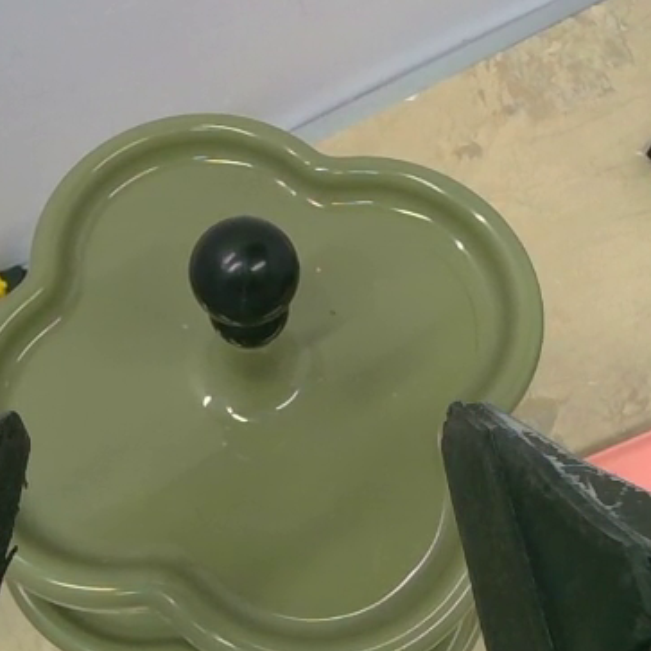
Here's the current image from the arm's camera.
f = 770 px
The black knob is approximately 3.2 centimetres in width.
